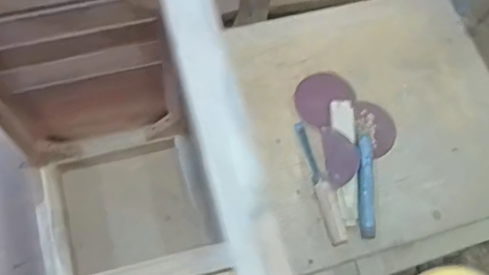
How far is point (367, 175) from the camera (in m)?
0.922
